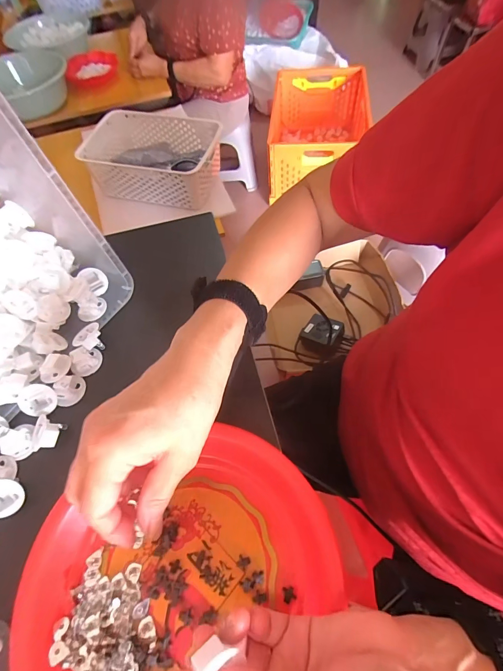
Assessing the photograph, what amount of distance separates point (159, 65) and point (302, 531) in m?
1.437

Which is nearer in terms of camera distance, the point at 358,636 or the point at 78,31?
the point at 358,636

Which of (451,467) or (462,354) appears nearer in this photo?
(462,354)

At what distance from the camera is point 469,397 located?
0.245 m

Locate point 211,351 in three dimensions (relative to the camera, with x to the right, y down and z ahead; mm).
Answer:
(-27, 11, 224)

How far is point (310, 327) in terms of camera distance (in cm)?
76.6

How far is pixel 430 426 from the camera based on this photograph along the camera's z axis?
0.287 meters

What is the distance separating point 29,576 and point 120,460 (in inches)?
6.67

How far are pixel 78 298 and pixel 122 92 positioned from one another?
125.7 cm

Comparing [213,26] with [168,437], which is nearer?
[168,437]

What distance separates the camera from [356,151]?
0.263 m

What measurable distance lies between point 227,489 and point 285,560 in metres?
0.070

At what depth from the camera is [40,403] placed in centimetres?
33.7

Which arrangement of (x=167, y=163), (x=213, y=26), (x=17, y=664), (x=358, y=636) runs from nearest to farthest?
(x=358, y=636) → (x=17, y=664) → (x=167, y=163) → (x=213, y=26)

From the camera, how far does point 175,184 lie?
77.2 cm

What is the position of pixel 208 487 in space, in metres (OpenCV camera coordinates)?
(-0.037, 0.133, 0.293)

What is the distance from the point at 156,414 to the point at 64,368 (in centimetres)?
19.4

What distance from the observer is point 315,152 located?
1365 millimetres

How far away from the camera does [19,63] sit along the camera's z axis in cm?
113.1

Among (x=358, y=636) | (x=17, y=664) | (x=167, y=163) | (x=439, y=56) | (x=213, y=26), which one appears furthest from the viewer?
(x=439, y=56)

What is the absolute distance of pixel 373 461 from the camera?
36.4 centimetres

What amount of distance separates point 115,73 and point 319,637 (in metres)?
1.635

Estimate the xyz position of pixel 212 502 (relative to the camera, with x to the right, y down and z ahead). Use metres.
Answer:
(-0.033, 0.143, 0.287)
